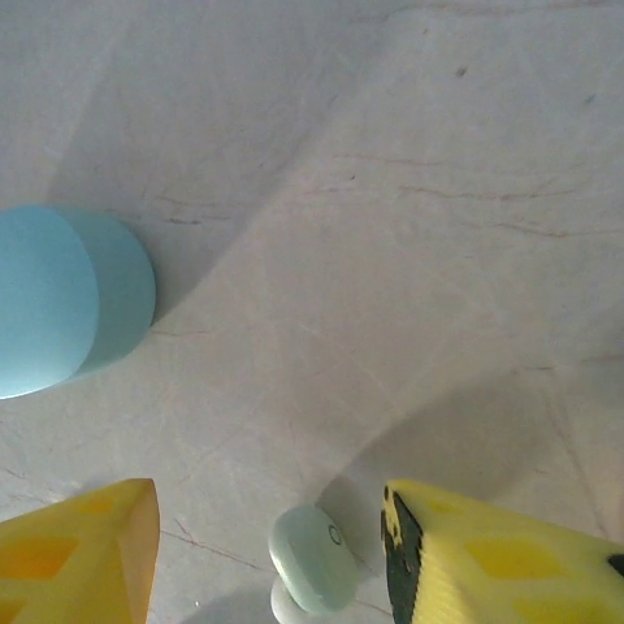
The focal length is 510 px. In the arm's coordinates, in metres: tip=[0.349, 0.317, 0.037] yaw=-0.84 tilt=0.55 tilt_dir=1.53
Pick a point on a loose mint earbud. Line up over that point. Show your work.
Loose mint earbud: pixel (317, 559)
Where the gripper would land: (309, 464)
Gap right in the image ≈ 0.005 m
Gap up in the image ≈ -0.015 m
Image right, in the arm's axes = (cos(yaw), sin(yaw)) = (cos(-0.84), sin(-0.84)) = (0.667, -0.745)
Image up, in the arm's axes = (-sin(yaw), cos(yaw)) = (0.745, 0.667)
Move = gap right × image right + gap up × image up = 0.005 × (0.667, -0.745) + (-0.015) × (0.745, 0.667) = (-0.008, -0.014) m
Goal = tip + move = (0.349, 0.317) + (-0.008, -0.014) = (0.341, 0.303) m
Length of the move = √((-0.008)² + (-0.014)²) = 0.016 m
Lined up before moving (within 0.02 m)? 0.016 < 0.02, so yes
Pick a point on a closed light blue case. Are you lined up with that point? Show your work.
Closed light blue case: pixel (27, 299)
Where the gripper would land: (309, 464)
Gap right in the image ≈ -0.054 m
Gap up in the image ≈ 0.037 m
Image right, in the arm's axes = (cos(yaw), sin(yaw)) = (cos(-0.84), sin(-0.84)) = (0.667, -0.745)
Image up, in the arm's axes = (-sin(yaw), cos(yaw)) = (0.745, 0.667)
Move = gap right × image right + gap up × image up = -0.054 × (0.667, -0.745) + 0.037 × (0.745, 0.667) = (-0.008, 0.065) m
Goal = tip + move = (0.349, 0.317) + (-0.008, 0.065) = (0.341, 0.382) m
Length of the move = √((-0.008)² + 0.065²) = 0.065 m
Lined up (within 0.02 m)? 0.065 ≥ 0.02, so no
